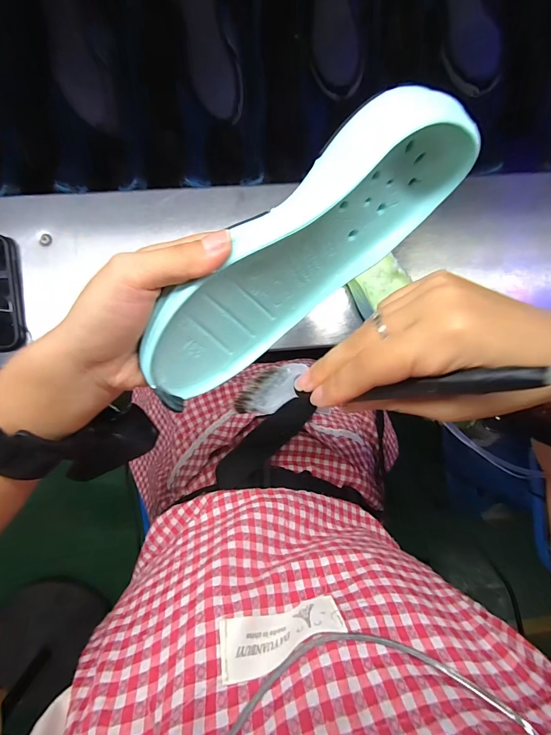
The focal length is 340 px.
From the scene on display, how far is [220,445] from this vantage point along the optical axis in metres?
0.355

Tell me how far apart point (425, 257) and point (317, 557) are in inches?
17.64

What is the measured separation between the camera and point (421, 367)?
0.141 meters

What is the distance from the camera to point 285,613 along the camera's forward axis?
18.8 cm

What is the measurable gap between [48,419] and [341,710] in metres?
0.199

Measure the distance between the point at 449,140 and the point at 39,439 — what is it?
28.1 centimetres

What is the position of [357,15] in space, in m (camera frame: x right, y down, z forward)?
(0.119, -0.509, 0.491)

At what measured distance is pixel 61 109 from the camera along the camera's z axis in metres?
0.506

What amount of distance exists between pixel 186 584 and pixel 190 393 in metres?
0.114

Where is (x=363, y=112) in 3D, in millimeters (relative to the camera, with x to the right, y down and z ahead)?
(45, -131, 174)

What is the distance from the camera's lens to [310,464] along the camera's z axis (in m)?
0.361

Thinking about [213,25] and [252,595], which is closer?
[252,595]

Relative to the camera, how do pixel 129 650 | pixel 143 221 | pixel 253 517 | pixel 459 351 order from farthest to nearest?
1. pixel 143 221
2. pixel 253 517
3. pixel 129 650
4. pixel 459 351

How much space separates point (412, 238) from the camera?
19.71 inches

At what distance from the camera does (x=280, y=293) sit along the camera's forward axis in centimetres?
22.9

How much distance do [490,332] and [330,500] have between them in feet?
0.693

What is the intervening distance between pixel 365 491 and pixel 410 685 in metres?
0.222

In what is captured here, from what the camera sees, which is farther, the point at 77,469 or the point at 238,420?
the point at 238,420

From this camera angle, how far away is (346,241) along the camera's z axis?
219 millimetres

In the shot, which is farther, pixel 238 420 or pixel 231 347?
pixel 238 420

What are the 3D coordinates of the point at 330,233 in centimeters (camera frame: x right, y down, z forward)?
(3.4, -8.2, 20.9)

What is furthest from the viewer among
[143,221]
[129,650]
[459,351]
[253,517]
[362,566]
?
[143,221]

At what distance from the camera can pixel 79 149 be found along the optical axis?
51.7 centimetres
